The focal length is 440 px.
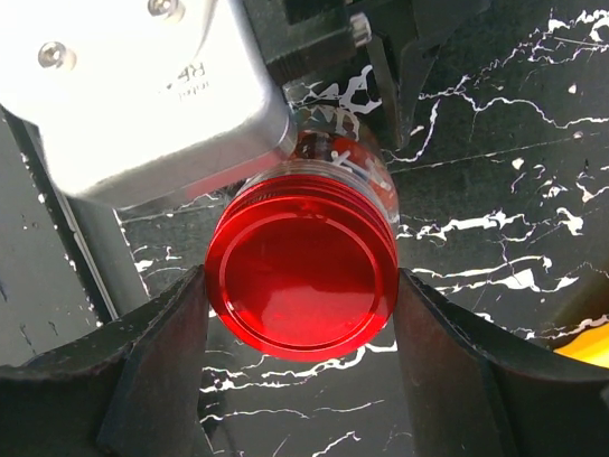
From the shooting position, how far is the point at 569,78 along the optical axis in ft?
0.784

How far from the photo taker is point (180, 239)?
0.968 feet

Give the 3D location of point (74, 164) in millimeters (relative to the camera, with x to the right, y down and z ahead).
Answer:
(-39, -11, 74)

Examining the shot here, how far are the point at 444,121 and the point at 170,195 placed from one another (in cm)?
20.5

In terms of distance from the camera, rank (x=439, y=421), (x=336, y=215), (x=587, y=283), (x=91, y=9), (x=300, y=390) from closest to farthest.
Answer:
1. (x=91, y=9)
2. (x=439, y=421)
3. (x=336, y=215)
4. (x=587, y=283)
5. (x=300, y=390)

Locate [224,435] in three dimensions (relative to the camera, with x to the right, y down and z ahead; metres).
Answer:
(-0.066, 0.169, 0.362)

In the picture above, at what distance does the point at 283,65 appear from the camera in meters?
0.073

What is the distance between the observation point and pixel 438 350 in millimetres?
97

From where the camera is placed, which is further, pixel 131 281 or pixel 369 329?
pixel 131 281

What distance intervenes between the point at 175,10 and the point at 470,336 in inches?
3.15

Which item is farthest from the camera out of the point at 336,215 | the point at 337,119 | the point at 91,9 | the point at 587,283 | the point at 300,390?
the point at 300,390

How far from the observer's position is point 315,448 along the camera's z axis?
1.180ft

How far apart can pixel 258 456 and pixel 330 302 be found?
28.4 cm

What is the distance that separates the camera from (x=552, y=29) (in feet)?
0.756

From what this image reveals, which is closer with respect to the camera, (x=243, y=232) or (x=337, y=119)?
(x=243, y=232)

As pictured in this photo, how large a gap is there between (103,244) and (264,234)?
213 millimetres

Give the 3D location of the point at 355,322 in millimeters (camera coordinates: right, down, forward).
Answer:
(17, 31, 144)

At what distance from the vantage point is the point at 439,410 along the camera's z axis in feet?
0.315

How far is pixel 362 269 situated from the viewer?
0.137 m

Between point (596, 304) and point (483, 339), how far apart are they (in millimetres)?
263

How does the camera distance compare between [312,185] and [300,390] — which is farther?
[300,390]

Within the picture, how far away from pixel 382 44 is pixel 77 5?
0.122 m

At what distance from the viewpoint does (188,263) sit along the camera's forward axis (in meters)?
0.302
